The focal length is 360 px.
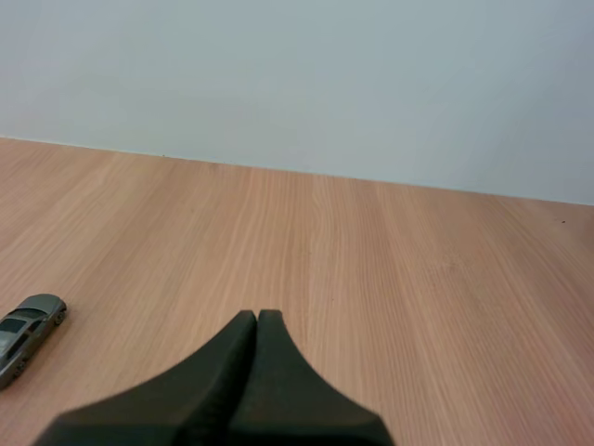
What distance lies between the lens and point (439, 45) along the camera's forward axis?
1.294 ft

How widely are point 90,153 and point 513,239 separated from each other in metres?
0.540

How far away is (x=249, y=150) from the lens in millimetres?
478

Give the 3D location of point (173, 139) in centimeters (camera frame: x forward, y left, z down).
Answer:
(47.2, 16.6, -11.4)

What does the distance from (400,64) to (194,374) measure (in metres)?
0.422

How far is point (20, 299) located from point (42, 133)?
0.988 ft

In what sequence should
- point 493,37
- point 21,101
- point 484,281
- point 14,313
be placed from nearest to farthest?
point 14,313
point 484,281
point 493,37
point 21,101

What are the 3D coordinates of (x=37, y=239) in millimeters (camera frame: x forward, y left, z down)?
(324, 239, 11)

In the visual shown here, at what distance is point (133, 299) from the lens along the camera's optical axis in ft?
0.921

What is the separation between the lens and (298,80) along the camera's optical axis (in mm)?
421

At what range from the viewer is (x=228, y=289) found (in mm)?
302

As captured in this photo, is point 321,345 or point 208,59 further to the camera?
point 208,59

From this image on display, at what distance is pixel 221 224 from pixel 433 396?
0.816ft

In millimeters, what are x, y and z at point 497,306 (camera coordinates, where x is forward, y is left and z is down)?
(322, -178, 72)

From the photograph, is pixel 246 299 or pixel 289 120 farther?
pixel 289 120

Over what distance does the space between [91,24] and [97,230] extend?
0.768 feet

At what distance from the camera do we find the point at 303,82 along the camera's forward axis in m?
0.422

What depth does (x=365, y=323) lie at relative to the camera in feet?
0.946

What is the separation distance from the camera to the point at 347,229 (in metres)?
0.394

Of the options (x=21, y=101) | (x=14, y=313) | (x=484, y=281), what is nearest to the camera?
(x=14, y=313)

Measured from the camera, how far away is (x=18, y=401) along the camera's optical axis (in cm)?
20.9

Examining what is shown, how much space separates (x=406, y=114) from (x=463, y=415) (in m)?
0.335

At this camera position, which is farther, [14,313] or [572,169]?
[572,169]
